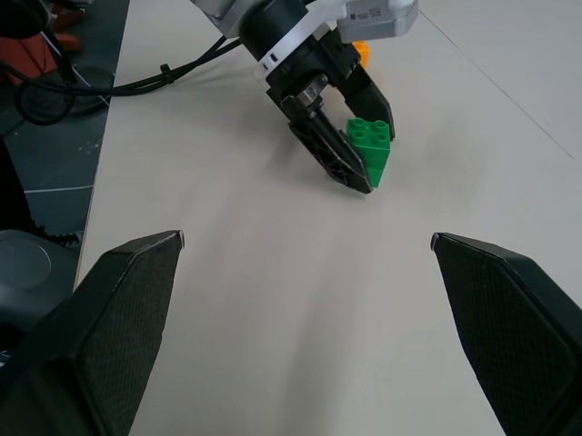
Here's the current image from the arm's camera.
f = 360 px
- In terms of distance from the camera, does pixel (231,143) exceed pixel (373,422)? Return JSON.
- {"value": true}
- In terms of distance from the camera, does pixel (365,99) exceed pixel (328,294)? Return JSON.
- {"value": true}
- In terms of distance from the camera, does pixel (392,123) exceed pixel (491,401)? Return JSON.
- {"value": true}
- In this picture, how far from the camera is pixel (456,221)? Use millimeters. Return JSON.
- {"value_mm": 241}
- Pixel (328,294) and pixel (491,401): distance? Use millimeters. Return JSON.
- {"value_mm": 132}
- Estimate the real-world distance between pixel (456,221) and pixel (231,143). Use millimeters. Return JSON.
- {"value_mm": 177}
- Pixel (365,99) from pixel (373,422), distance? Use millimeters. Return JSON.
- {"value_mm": 213}
